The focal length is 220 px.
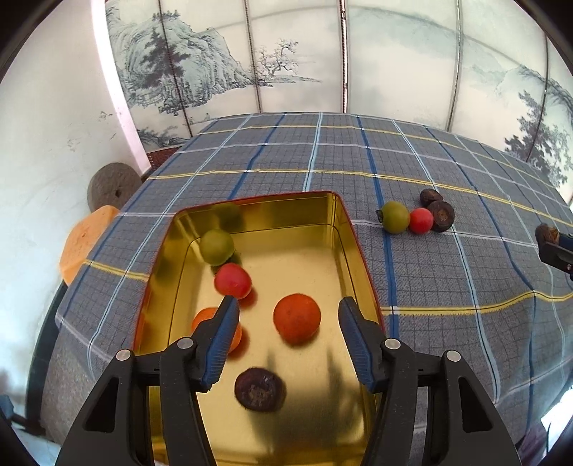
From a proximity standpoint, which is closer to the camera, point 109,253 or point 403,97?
point 109,253

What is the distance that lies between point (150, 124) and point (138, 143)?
0.739 feet

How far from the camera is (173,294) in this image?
7.83 inches

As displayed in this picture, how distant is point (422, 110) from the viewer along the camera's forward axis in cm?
69.3

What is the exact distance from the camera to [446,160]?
353mm

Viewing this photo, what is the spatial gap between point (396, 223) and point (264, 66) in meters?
1.07

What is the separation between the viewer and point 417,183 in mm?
299

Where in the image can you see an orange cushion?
[82,244]

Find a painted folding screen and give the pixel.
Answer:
(286,53)

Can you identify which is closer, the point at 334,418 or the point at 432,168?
the point at 334,418

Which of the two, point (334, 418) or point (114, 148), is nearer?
point (334, 418)

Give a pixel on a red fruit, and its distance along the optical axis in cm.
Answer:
(421,220), 21.7 cm

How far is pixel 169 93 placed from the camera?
982 millimetres

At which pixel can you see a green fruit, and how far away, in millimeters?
[216, 246], 208 millimeters

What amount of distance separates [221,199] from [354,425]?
0.31 meters

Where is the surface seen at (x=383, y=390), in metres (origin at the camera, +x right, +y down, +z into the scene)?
(0.035, 0.053, 0.060)

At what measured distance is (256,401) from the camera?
121 millimetres

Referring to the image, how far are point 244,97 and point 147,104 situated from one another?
715 millimetres

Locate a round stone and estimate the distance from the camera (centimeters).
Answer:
(114, 186), 112.6 centimeters

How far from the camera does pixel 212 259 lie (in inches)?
8.26

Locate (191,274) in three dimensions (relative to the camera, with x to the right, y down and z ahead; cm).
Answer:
(-10.4, 3.4, 22.3)

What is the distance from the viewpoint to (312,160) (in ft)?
1.17

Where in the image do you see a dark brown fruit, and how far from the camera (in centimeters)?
(260,390), 12.5 centimeters
